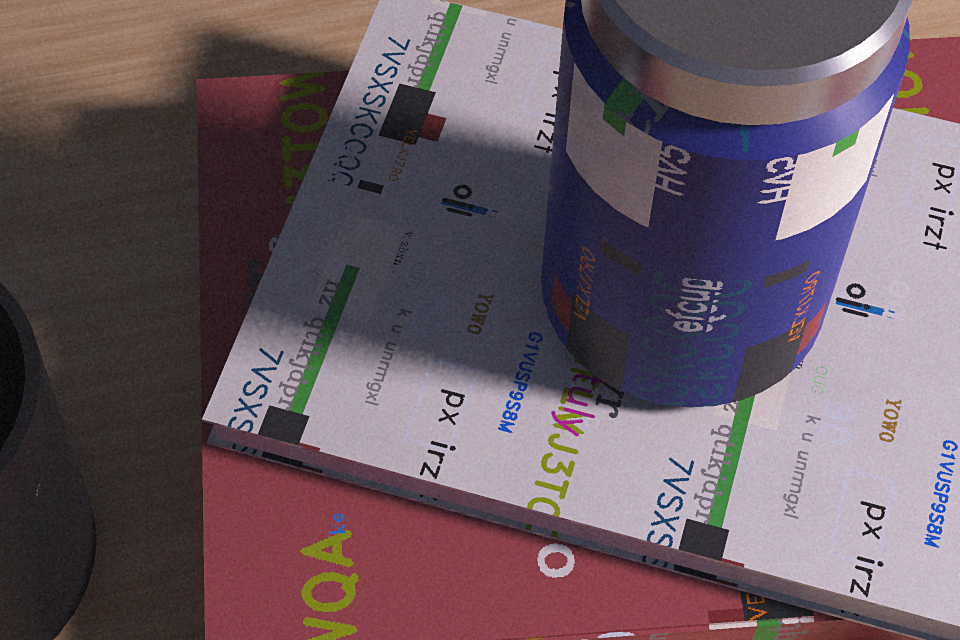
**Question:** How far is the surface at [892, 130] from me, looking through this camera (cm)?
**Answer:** 47.8

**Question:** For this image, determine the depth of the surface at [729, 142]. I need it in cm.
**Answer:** 35.1

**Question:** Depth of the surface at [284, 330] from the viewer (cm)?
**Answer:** 44.5

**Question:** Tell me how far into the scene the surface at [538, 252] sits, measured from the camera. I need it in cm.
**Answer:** 45.7

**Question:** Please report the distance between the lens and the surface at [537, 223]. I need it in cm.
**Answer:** 46.2

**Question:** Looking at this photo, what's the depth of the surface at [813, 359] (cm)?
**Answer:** 44.3

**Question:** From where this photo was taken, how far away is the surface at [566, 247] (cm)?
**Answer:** 40.8

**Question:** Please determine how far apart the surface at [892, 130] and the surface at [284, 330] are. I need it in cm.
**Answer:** 15.8

